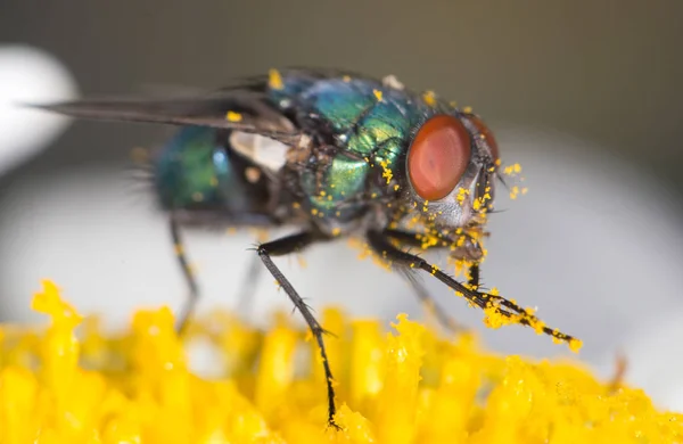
(1) Is the green metallic fly located at column 328, row 174 more than 7 cm from where the picture was taken?
Solution: no
(2) How far into the scene is pixel column 346, row 376, counting from the camera?
Solution: ~3.8 cm
(3) I want to know how far pixel column 243, row 335 is from the camera.
Solution: ~4.1 cm
(4) Say whether pixel column 140, row 335 is located less than 7.7 cm from the camera that shot this.
Solution: yes
(5) Please report the distance between the lens and pixel column 347, row 331.
Solution: ~4.0 cm
(6) How far does the green metallic fly located at column 328, row 174 sit from pixel column 346, row 376?
Solution: ~0.5 cm
